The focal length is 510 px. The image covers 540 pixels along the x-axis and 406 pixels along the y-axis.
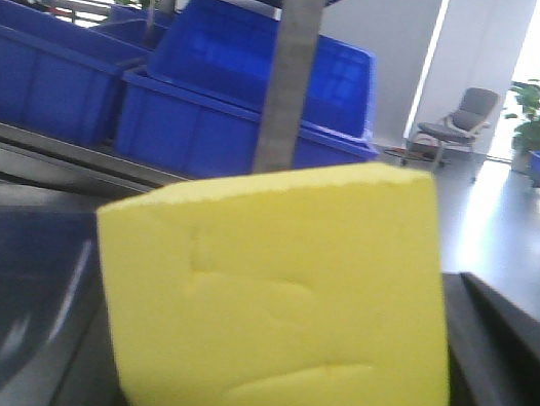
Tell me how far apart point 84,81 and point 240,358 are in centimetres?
84.7

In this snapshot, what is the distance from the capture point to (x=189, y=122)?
0.854 metres

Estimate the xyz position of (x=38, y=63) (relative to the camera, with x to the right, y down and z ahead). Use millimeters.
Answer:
(-376, -228, 830)

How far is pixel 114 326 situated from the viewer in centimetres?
7.8

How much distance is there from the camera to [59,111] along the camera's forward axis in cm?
85.3

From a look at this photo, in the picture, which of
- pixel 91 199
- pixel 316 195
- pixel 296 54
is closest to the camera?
pixel 316 195

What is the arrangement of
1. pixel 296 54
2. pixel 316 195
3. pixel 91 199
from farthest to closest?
pixel 91 199, pixel 296 54, pixel 316 195

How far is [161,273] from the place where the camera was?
0.249 ft

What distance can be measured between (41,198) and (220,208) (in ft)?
3.036

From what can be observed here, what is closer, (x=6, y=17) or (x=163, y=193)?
(x=163, y=193)

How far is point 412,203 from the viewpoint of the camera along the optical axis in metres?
0.074

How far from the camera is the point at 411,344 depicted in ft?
0.259

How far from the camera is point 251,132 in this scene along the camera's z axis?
2.751ft

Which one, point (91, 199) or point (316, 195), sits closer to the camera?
point (316, 195)

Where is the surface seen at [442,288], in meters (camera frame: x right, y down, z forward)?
(0.031, 0.015, 0.091)

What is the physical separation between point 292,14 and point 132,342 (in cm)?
75.8

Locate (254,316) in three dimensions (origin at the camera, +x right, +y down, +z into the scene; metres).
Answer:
(-0.002, 0.017, 0.076)

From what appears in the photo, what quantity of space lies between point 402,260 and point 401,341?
0.042 ft

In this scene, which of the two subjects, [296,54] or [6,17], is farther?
[6,17]

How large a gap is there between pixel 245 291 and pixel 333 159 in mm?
797

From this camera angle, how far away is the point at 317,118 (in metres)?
1.334

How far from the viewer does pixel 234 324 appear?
76mm

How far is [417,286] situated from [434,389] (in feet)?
0.059
